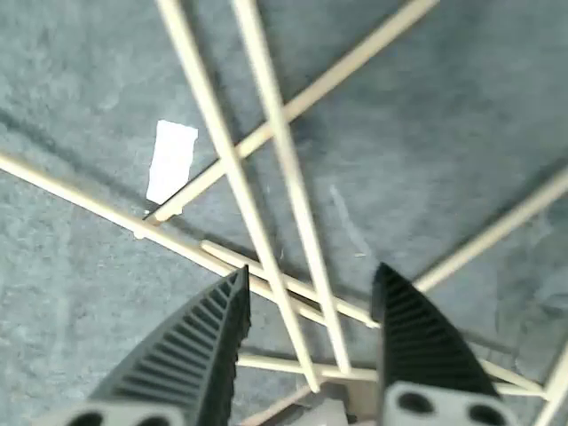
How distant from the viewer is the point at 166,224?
17.2 cm

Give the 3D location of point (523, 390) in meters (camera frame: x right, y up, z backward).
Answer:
(0.137, -0.101, -0.228)

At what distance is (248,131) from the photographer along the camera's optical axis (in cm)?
15.6

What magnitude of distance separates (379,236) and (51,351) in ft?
0.56

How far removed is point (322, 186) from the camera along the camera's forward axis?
0.17 metres

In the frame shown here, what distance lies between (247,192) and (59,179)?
75 mm

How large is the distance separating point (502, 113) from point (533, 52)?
0.91 inches

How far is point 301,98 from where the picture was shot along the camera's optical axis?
0.491 ft

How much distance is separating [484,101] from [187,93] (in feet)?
0.37

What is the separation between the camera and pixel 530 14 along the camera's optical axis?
14.1 centimetres

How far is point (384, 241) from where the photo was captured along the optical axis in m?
0.18

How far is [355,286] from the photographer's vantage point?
18.9cm

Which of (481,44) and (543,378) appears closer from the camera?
(481,44)

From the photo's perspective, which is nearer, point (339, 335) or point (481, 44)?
point (481, 44)

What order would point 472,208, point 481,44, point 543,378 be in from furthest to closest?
point 543,378
point 472,208
point 481,44

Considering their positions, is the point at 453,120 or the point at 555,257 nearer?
the point at 453,120

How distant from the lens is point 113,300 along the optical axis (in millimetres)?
188

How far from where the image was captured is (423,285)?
19.0 centimetres

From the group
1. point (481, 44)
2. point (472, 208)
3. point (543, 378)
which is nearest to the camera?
point (481, 44)

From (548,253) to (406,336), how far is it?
132 mm

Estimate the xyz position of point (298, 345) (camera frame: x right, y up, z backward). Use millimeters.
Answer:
(8, -66, -200)

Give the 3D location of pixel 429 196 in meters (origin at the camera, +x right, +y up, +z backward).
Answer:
(0.063, 0.007, -0.171)

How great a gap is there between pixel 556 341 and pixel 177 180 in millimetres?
210
